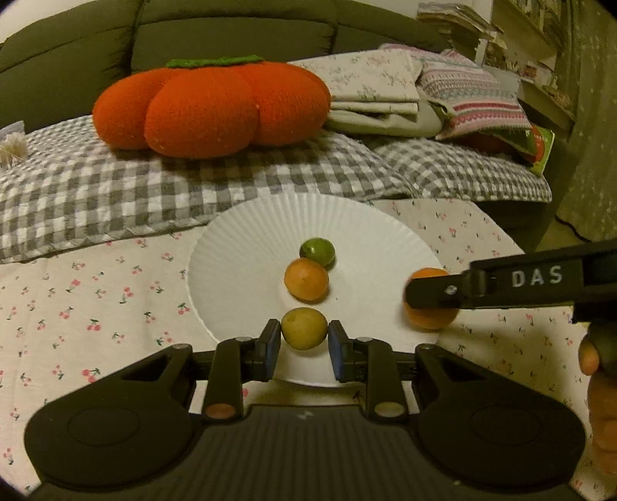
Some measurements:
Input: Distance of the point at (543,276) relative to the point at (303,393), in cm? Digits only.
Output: 16.0
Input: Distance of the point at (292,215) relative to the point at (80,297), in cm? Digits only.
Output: 23.0
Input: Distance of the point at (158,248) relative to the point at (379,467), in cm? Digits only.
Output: 28.5
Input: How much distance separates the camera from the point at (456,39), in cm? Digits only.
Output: 79.3
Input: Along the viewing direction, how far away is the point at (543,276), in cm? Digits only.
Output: 9.2
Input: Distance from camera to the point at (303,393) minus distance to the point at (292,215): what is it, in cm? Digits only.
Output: -11.1
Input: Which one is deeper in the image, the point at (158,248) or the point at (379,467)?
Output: point at (158,248)
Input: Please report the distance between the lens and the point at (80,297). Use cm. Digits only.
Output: 20.9
